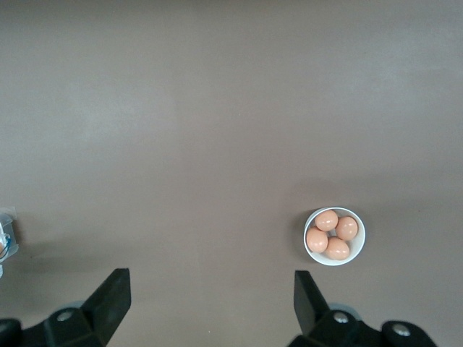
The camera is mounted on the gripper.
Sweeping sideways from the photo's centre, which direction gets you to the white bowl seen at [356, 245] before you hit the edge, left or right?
Right.
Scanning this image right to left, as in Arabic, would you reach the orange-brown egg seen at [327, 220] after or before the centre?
Before.
